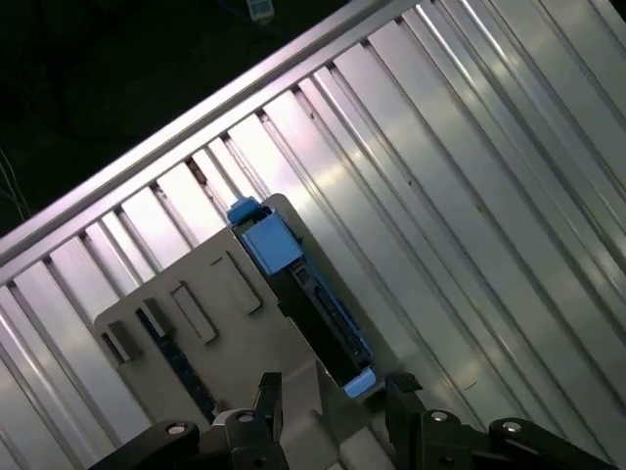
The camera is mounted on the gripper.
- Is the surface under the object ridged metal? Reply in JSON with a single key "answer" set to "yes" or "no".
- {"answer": "yes"}
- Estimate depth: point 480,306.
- ~358 millimeters
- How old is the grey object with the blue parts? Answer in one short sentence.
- I can't tell its age from the photo.
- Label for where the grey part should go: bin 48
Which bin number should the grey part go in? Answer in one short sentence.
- The grey part should go in bin 48.
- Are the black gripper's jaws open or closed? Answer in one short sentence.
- The gripper's jaws are open.
